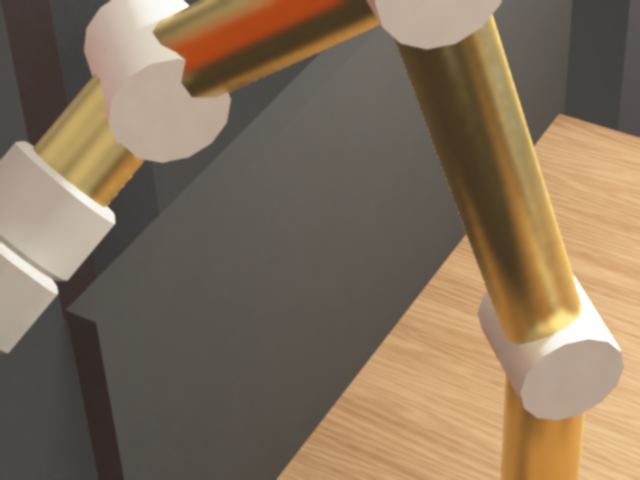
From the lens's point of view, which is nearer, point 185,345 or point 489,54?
point 489,54

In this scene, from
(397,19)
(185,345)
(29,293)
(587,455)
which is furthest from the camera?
(587,455)

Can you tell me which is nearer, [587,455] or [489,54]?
[489,54]

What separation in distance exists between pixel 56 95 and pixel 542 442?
1384 mm

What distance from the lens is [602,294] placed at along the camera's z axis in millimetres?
1273

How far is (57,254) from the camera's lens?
83.5cm

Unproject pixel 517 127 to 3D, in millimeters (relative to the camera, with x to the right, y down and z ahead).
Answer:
(98, -56, 825)

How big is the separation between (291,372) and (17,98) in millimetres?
2005

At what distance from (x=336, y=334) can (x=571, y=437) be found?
0.228m

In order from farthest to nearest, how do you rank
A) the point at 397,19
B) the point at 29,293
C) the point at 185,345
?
1. the point at 185,345
2. the point at 29,293
3. the point at 397,19

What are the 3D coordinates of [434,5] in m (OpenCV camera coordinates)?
(0.051, -0.105, 0.742)

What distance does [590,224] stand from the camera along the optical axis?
133.5cm

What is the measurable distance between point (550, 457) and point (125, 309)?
10.96 inches

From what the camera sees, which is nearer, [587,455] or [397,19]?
[397,19]

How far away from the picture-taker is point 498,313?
3.029 feet

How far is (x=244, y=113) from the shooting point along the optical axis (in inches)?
116.14

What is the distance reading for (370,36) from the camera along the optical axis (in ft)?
3.465

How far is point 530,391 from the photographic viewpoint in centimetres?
92.9

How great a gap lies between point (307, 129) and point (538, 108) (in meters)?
0.426

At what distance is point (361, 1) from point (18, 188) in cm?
20.1

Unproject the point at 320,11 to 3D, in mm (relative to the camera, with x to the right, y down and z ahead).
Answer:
(0, -107, 771)

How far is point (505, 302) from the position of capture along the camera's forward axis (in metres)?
0.906

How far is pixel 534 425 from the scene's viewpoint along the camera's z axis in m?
0.973
